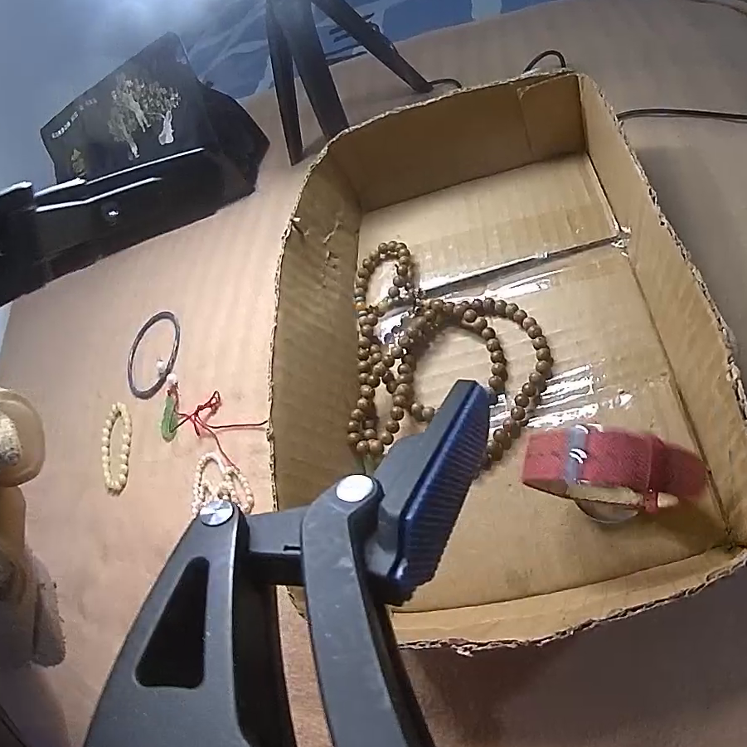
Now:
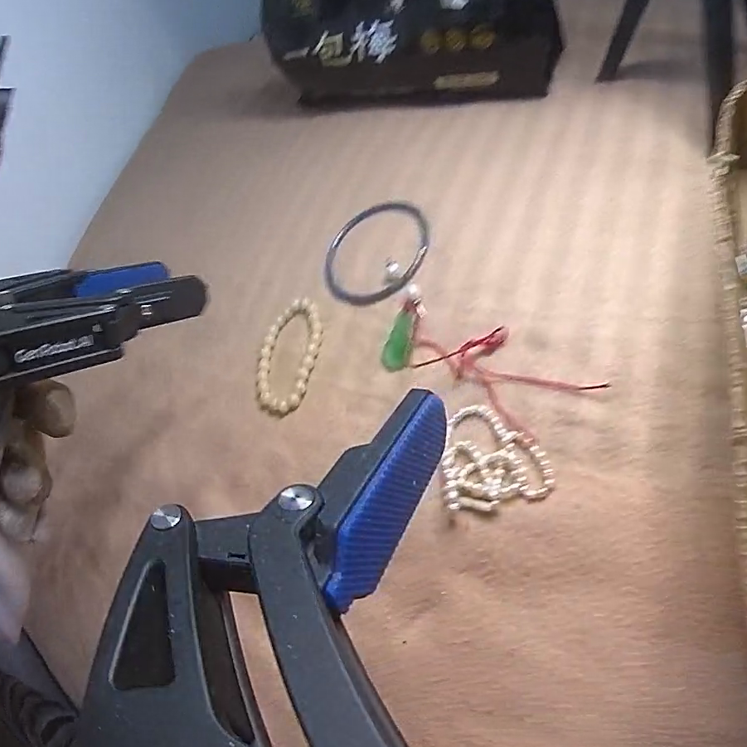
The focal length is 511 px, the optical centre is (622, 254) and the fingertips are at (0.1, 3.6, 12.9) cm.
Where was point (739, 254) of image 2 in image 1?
[352, 288]
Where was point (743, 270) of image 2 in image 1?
[354, 302]
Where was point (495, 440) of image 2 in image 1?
[221, 475]
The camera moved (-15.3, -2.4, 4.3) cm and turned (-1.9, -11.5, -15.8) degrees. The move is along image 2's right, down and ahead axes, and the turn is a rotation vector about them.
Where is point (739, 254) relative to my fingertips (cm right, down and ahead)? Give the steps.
Same point in image 1: (352, 288)
Lens distortion: too large to triangulate
Estimated depth ≈ 24.5 cm
Right of the camera = (x - centre x) * depth / focal length = (739 - 622) * 24.5 / 511 = 5.6 cm
Down from the camera = (y - centre y) * depth / focal length = (254 - 254) * 24.5 / 511 = 0.0 cm
From the fingertips = (right, down, depth) - fingertips = (5.6, 0.0, 24.5) - (0.1, 3.6, 12.9) = (5.5, -3.6, 11.6) cm
If I closed now, would that point be between the fingertips? no
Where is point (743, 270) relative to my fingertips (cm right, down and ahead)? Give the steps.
Same point in image 1: (354, 302)
Lens distortion: too large to triangulate
Estimated depth ≈ 23.9 cm
Right of the camera = (x - centre x) * depth / focal length = (743 - 622) * 23.9 / 511 = 5.7 cm
Down from the camera = (y - centre y) * depth / focal length = (270 - 254) * 23.9 / 511 = 0.7 cm
From the fingertips = (right, down, depth) - fingertips = (5.7, 0.7, 23.9) - (0.1, 3.6, 12.9) = (5.6, -2.9, 11.0) cm
If I closed now, would that point be between the fingertips? no
